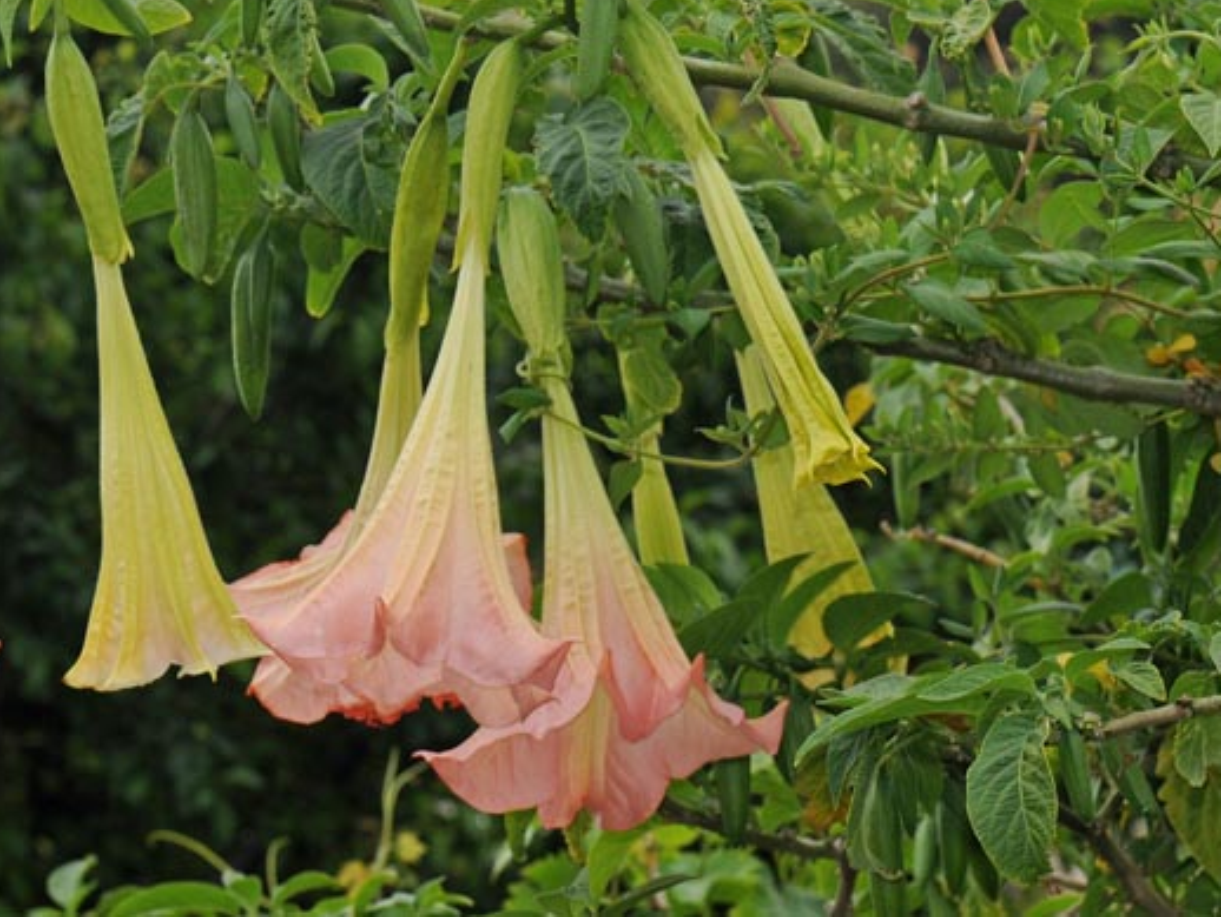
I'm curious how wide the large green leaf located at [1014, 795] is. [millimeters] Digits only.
32

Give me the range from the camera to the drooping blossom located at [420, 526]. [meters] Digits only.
1.268

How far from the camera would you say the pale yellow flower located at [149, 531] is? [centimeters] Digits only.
131.3

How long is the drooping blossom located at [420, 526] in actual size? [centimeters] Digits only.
25.6

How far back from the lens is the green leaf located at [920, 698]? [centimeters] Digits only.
129.7

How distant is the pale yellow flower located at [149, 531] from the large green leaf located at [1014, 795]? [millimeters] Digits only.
346

